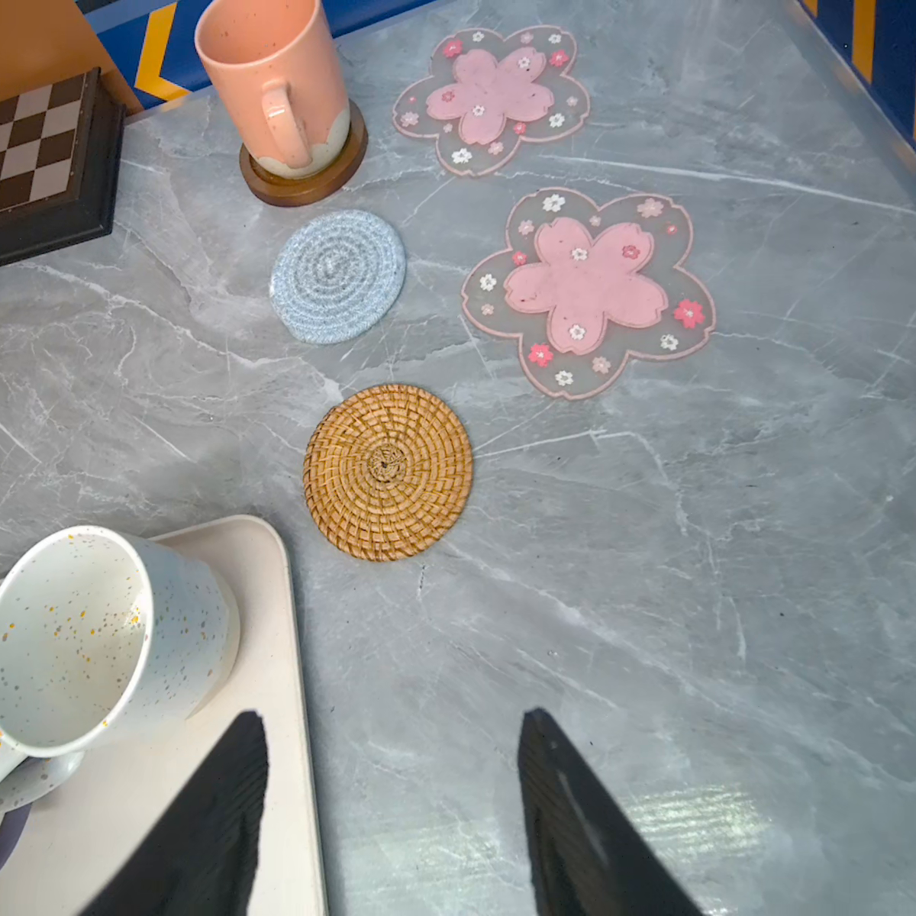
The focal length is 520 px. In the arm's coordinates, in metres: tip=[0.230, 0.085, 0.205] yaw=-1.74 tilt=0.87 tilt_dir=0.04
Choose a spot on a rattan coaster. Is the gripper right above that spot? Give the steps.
Rattan coaster: pixel (388, 471)
Spot straight below the gripper: (473, 686)
Error right in the picture: about -0.045 m
Error up in the picture: about 0.114 m
Picture right, in the arm's axes = (cos(yaw), sin(yaw)) = (cos(-1.74), sin(-1.74)) = (-0.168, -0.986)
Picture up, in the arm's axes = (-sin(yaw), cos(yaw)) = (0.986, -0.168)
Move = error right * picture right + error up * picture up = -0.045 * (-0.168, -0.986) + 0.114 * (0.986, -0.168) = (0.120, 0.025) m
Target = tip + move = (0.230, 0.085) + (0.120, 0.025) = (0.350, 0.110) m
Length of the move = sqrt(0.120^2 + 0.025^2) = 0.123 m
Lined up (within 0.02 m)? 0.123 >= 0.02, so no
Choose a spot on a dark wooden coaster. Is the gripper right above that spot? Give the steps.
Dark wooden coaster: pixel (311, 186)
Spot straight below the gripper: (473, 686)
Error right in the picture: about -0.105 m
Error up in the picture: about 0.340 m
Picture right, in the arm's axes = (cos(yaw), sin(yaw)) = (cos(-1.74), sin(-1.74)) = (-0.168, -0.986)
Picture up, in the arm's axes = (-sin(yaw), cos(yaw)) = (0.986, -0.168)
Move = error right * picture right + error up * picture up = -0.105 * (-0.168, -0.986) + 0.340 * (0.986, -0.168) = (0.353, 0.046) m
Target = tip + move = (0.230, 0.085) + (0.353, 0.046) = (0.583, 0.131) m
Length of the move = sqrt(0.353^2 + 0.046^2) = 0.356 m
Lined up (within 0.02 m)? 0.356 >= 0.02, so no
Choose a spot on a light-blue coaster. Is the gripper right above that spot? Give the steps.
Light-blue coaster: pixel (337, 277)
Spot straight below the gripper: (473, 686)
Error right in the picture: about -0.081 m
Error up in the picture: about 0.256 m
Picture right, in the arm's axes = (cos(yaw), sin(yaw)) = (cos(-1.74), sin(-1.74)) = (-0.168, -0.986)
Picture up, in the arm's axes = (-sin(yaw), cos(yaw)) = (0.986, -0.168)
Move = error right * picture right + error up * picture up = -0.081 * (-0.168, -0.986) + 0.256 * (0.986, -0.168) = (0.266, 0.037) m
Target = tip + move = (0.230, 0.085) + (0.266, 0.037) = (0.496, 0.122) m
Length of the move = sqrt(0.266^2 + 0.037^2) = 0.269 m
Lined up (within 0.02 m)? 0.269 >= 0.02, so no
